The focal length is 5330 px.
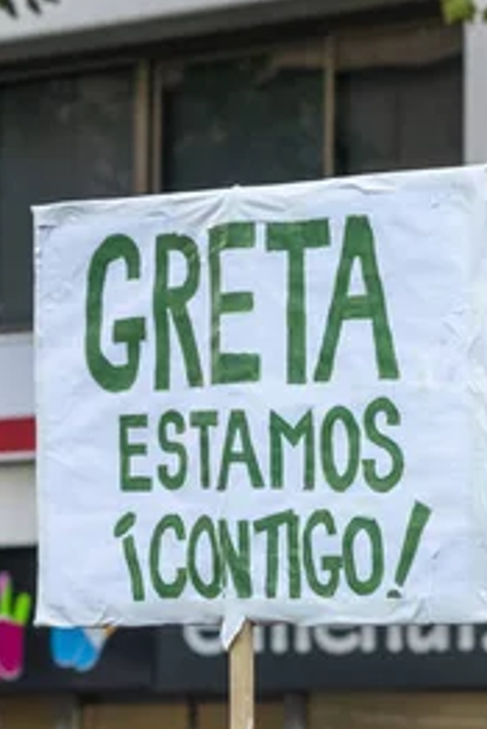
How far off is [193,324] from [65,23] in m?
15.7

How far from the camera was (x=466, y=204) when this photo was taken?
10.0m

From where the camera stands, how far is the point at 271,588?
10.2 meters

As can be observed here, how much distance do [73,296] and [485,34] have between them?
12.8 m

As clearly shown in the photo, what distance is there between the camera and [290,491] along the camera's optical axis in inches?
399

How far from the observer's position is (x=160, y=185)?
26035mm

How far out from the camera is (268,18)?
2498 cm

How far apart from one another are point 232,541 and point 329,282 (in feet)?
1.79

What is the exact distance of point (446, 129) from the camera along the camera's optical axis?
24.1 m

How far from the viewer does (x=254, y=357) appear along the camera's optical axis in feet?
33.8

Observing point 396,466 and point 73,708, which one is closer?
point 396,466

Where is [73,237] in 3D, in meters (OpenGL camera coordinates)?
(-0.34, 0.25, -10.67)

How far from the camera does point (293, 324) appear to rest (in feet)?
33.4

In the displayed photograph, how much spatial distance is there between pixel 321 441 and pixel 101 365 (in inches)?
27.4

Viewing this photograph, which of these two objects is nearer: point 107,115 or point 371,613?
point 371,613

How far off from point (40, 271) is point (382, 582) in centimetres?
113

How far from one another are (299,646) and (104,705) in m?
2.15

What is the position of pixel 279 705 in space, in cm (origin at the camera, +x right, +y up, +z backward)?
(17, -163, -2551)

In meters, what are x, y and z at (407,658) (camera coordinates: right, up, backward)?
(0.75, -1.35, -24.45)

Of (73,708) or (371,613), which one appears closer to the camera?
(371,613)

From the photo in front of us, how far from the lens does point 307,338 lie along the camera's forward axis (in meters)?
10.2
